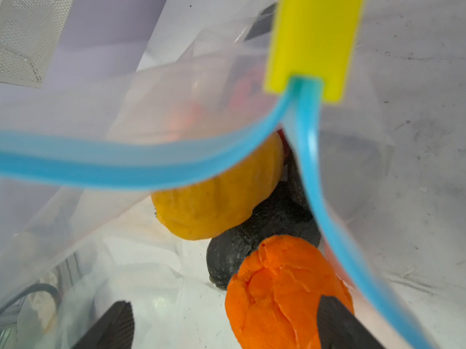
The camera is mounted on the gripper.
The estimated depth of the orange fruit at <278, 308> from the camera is 0.122 metres.
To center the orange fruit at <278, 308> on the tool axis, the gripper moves 0.027 metres to the right and 0.024 metres down.
